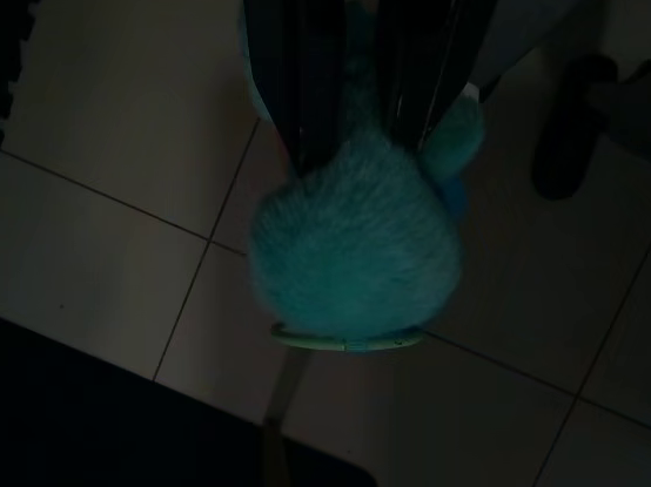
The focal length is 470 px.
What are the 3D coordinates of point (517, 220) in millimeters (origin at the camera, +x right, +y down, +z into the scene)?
(283, -35, 692)

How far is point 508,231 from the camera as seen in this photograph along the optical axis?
696 mm

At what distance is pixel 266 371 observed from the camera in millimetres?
733

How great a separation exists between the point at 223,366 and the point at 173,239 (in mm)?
215

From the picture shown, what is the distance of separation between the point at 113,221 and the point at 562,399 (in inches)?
29.71

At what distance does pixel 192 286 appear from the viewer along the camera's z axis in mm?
716

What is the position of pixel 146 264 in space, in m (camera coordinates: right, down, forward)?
(-0.278, 0.033, 0.712)

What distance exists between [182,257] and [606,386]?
691mm

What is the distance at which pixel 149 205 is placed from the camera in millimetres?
703

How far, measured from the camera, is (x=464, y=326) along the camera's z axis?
72.1 centimetres

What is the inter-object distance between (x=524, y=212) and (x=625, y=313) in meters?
0.22

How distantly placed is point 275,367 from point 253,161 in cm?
32.3

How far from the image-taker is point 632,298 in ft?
2.33

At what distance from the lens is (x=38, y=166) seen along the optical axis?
2.297 ft

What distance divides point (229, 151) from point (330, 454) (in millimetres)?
504

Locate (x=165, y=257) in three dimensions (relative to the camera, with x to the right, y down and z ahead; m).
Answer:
(-0.247, 0.022, 0.708)

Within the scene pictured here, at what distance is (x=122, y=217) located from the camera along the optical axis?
70.5 centimetres

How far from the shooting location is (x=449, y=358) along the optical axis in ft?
2.39
